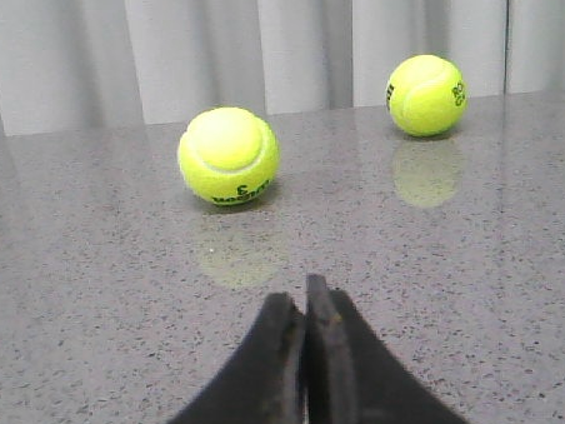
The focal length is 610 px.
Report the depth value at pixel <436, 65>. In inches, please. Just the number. 19.6
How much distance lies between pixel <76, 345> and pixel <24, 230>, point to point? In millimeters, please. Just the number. 167
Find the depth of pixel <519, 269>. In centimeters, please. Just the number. 30.6
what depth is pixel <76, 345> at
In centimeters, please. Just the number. 29.1
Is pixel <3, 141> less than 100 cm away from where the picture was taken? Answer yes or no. Yes.
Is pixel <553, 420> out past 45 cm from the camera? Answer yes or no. No.
